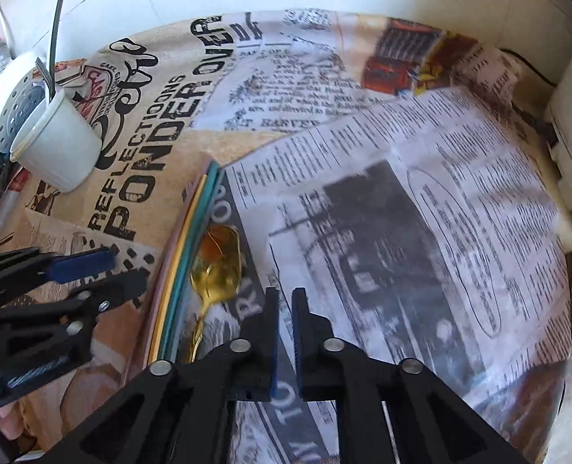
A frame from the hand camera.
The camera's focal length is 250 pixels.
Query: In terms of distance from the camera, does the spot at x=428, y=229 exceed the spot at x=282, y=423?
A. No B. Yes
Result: B.
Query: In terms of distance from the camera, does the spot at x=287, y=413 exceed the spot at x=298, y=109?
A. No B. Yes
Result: A.
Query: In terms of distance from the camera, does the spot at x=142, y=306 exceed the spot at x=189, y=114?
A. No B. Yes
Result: A.
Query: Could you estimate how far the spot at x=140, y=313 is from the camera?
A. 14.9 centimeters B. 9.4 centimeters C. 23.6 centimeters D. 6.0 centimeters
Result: A.
